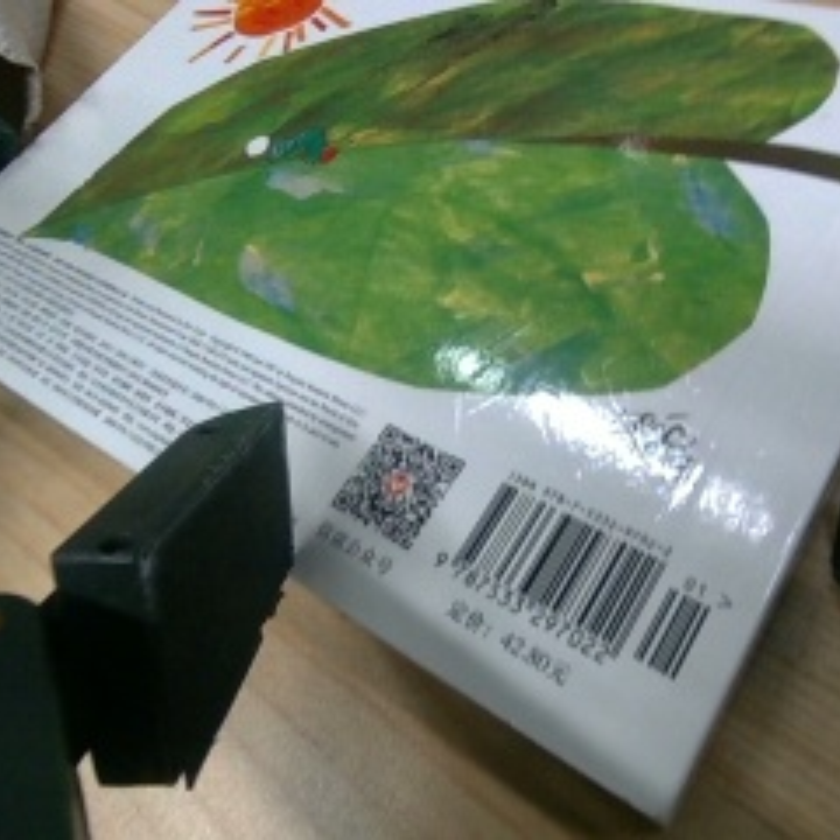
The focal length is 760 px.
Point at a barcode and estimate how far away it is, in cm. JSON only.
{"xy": [537, 551], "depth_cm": 8.7}
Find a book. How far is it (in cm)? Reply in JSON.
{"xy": [537, 232], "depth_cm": 10.9}
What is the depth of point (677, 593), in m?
0.081
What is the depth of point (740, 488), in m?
0.085
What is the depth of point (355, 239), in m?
0.121
